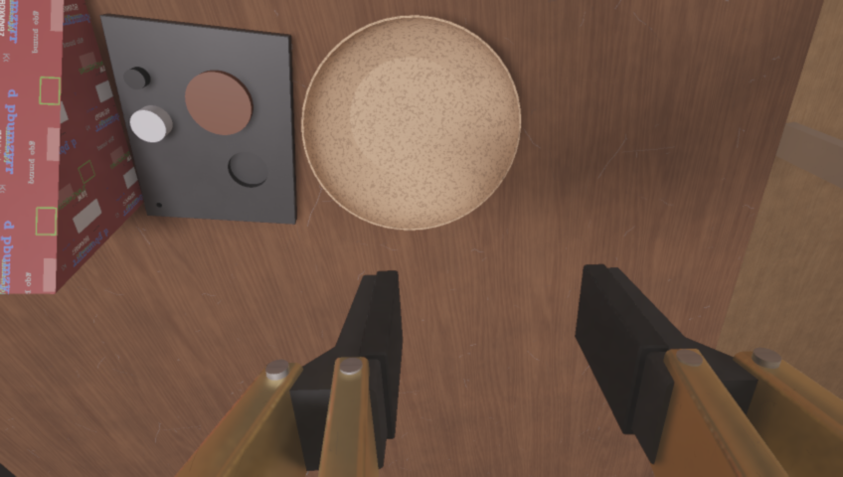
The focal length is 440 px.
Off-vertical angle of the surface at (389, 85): 90°
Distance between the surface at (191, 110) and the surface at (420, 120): 6 inches
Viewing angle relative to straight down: 33°
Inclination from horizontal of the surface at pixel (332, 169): 53°
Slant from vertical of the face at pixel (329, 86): 44°
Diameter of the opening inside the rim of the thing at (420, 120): 5 inches
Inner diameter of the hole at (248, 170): 1 inch
